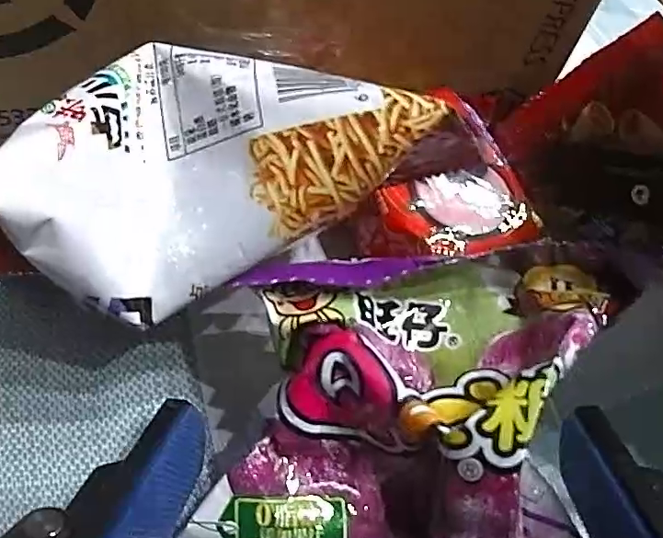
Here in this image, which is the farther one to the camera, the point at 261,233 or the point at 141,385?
the point at 141,385

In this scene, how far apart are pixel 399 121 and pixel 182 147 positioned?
1.99 inches

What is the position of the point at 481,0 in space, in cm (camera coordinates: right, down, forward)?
(4.3, -7.9, 15.0)

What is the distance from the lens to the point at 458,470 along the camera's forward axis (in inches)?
4.20

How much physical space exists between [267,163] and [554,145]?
0.293 feet

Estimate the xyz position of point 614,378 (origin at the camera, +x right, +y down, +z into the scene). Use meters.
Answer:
(0.097, 0.038, 0.177)

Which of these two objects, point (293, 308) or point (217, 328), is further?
point (217, 328)

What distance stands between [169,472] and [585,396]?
5.34 inches

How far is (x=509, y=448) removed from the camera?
0.105 meters

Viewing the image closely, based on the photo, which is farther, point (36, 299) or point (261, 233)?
point (36, 299)

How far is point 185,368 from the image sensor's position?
0.155 m

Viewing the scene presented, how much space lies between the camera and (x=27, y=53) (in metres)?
0.138

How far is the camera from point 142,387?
150mm

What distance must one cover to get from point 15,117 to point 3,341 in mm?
69

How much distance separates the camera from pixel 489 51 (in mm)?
167

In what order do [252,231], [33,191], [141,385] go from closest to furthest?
[33,191] → [252,231] → [141,385]

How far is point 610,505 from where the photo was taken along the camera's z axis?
0.084m

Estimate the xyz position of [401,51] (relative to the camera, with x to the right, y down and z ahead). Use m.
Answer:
(0.020, -0.066, 0.162)

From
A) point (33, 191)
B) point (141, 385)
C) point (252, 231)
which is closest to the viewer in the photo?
point (33, 191)

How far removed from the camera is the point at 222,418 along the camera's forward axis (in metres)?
0.149

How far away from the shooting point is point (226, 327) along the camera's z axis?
0.539ft

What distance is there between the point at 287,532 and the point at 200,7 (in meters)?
0.134
